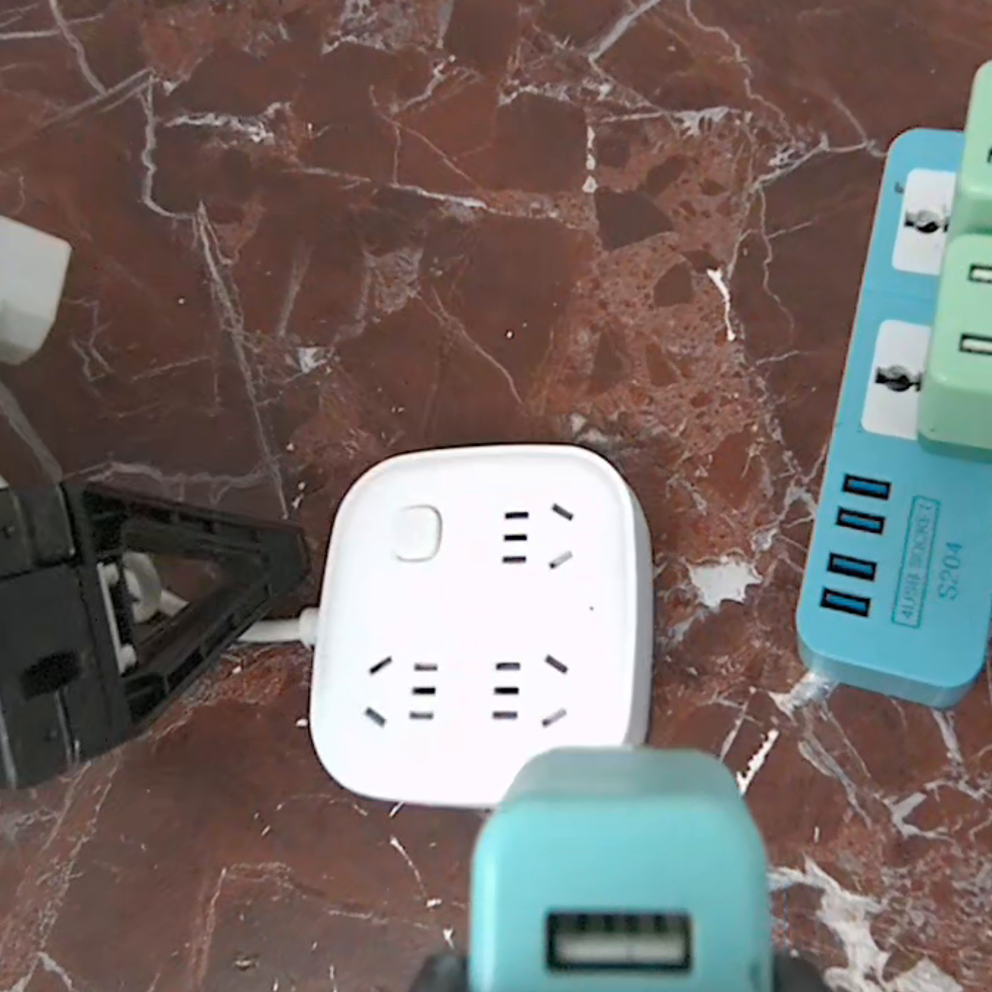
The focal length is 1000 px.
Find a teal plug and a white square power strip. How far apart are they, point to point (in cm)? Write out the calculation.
Teal plug: at (618, 881), depth ≈ 8.5 cm
White square power strip: at (482, 661), depth ≈ 28.5 cm
Difference across the image ≈ 4.5 cm
Depth difference = 28.5 - 8.5 = 20.0 cm
Straight-line distance = √(difference across the image² + depth difference²) = √(4.5² + 20.0²) = 20.5 cm
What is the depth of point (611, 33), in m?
0.395
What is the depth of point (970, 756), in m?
0.278
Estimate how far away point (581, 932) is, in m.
0.085
